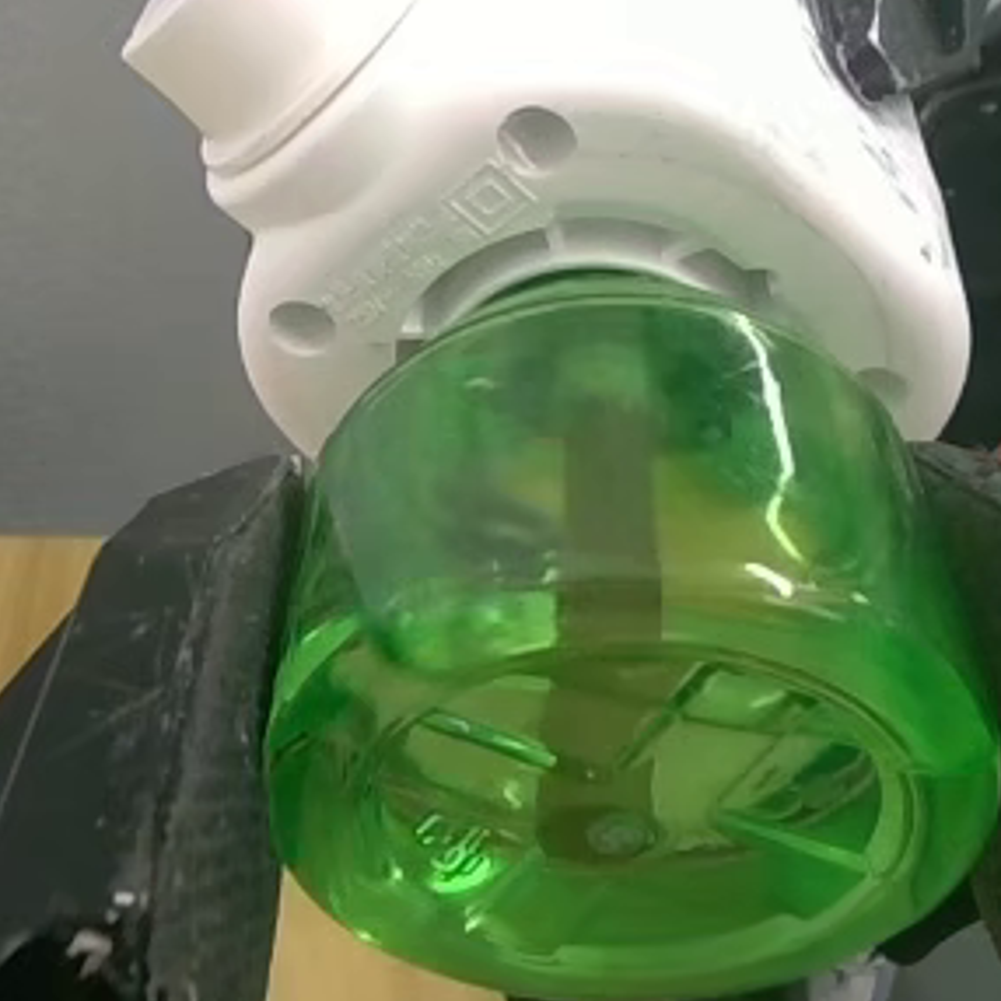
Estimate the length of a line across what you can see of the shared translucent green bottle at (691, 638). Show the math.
Real size ~ 3.9 cm
Edges: (288, 638), (960, 638)
Size in the image = 960 - 288 = 672 px
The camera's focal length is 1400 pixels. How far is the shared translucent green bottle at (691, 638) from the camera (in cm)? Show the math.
Distance = focal length * real size / size in the image = 1400 * 3.9 / 672 = 8.1 cm
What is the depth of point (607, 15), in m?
0.106
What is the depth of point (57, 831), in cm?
6.1
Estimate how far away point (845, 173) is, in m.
0.109
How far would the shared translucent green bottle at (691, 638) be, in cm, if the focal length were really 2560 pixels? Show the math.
Distance = focal length * real size / size in the image = 2560 * 3.9 / 672 = 14.9 cm
